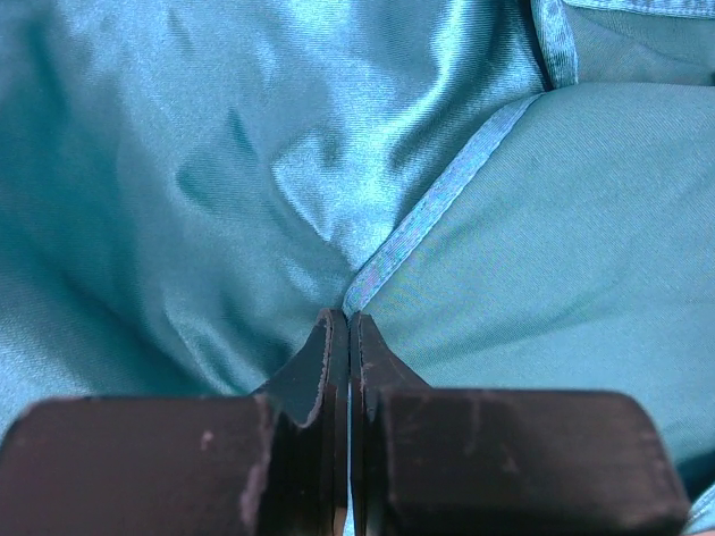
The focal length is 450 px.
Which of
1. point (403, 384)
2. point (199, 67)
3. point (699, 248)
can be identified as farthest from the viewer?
point (699, 248)

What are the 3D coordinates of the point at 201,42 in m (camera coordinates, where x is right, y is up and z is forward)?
(-0.047, 0.068, 0.133)

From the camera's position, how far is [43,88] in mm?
129

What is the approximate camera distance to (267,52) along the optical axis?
137 mm

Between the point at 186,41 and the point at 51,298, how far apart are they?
8.8 cm

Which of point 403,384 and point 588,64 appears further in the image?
point 588,64

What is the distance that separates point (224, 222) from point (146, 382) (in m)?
0.058

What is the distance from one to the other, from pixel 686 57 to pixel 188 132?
0.580 ft

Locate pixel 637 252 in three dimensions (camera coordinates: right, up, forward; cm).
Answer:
(10.3, 0.6, 16.2)

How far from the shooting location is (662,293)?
16.8cm

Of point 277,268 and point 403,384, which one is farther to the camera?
point 277,268

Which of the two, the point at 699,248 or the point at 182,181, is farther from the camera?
the point at 699,248

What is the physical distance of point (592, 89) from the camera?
0.484ft

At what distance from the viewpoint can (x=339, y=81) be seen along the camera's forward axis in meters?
0.141

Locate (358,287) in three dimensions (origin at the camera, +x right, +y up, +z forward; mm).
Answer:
(0, -7, 148)

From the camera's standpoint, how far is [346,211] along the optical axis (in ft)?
0.477

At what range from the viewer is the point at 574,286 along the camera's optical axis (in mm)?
160

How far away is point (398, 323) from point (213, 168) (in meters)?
0.078

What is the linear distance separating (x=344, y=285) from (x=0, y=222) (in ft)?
0.346

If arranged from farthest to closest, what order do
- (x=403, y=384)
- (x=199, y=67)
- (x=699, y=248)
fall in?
(x=699, y=248), (x=199, y=67), (x=403, y=384)

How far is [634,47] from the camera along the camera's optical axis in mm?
157

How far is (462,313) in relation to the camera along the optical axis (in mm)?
154
